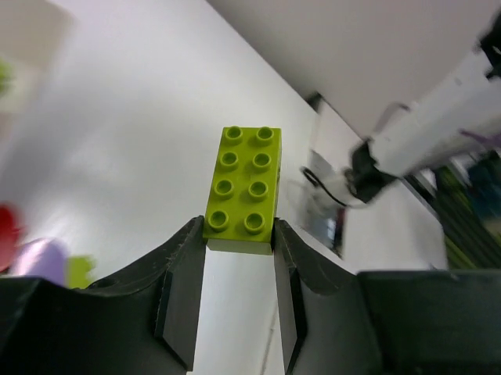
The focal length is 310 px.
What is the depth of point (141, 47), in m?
0.471
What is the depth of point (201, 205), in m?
0.433
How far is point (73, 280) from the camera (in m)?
0.274
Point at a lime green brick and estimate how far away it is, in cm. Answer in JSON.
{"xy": [240, 211], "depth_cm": 13.7}
